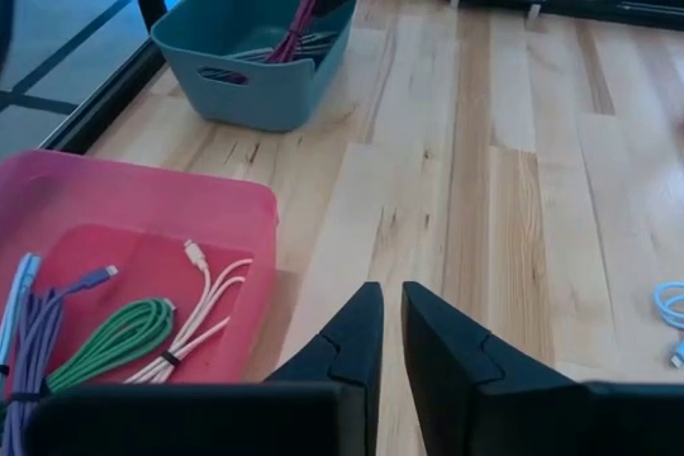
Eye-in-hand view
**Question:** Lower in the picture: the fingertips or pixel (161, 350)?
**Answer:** pixel (161, 350)

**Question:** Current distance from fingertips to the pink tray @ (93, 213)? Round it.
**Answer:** approx 0.29m

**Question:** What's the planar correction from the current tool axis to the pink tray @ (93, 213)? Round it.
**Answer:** left: 0.21m, then down: 0.04m

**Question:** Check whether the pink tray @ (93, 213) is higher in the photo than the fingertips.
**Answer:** yes

